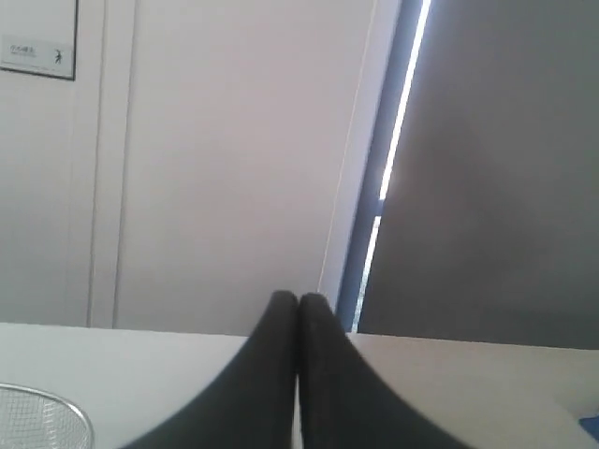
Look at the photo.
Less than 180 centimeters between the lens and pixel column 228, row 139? Yes
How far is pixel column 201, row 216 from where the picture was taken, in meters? Its depth is about 1.054 meters.
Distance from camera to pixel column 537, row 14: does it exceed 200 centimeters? No
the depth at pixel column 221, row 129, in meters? Estimated at 0.992 meters.
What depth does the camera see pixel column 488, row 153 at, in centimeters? Estimated at 103.5 centimeters.
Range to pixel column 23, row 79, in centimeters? It's roughly 91.0 centimeters from the lens.
